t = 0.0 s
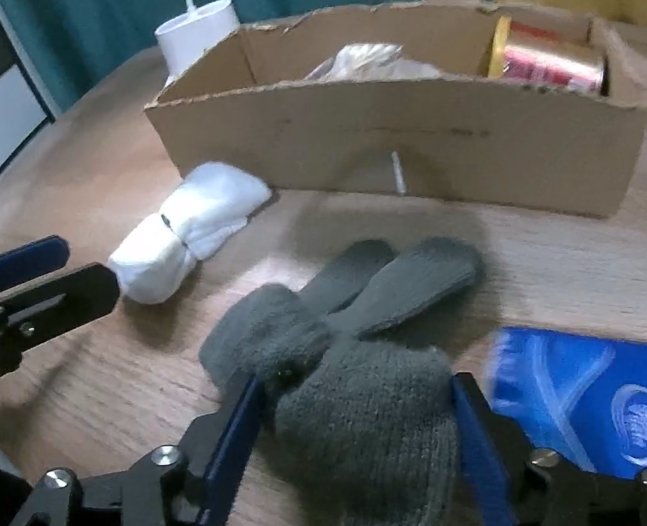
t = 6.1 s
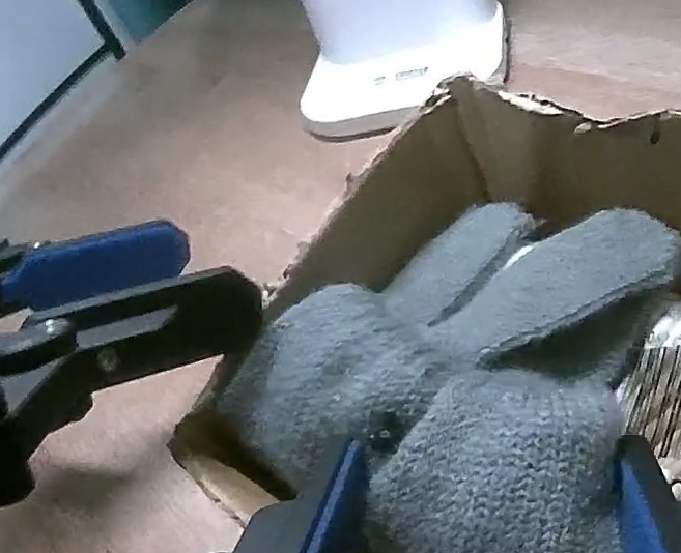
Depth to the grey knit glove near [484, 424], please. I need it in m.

0.104

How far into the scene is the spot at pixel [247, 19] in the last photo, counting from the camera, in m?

0.451

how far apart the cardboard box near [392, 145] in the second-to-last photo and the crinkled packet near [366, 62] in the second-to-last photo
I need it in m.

0.078

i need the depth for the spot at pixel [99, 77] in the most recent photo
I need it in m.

0.519

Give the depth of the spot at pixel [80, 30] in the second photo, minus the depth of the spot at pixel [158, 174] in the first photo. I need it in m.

0.256

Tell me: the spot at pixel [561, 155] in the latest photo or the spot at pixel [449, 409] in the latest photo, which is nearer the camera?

spot at pixel [449, 409] in the latest photo

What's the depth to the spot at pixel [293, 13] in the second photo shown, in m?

0.424

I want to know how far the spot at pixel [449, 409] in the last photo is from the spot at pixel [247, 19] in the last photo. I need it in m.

0.414

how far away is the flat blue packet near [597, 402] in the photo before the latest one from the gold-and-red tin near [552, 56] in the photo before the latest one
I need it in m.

0.168

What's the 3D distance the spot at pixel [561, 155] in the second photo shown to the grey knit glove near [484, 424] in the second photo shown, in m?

0.089

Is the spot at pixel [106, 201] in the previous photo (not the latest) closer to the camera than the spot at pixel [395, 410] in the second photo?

No.

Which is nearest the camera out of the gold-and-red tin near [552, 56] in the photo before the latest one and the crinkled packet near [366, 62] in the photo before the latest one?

gold-and-red tin

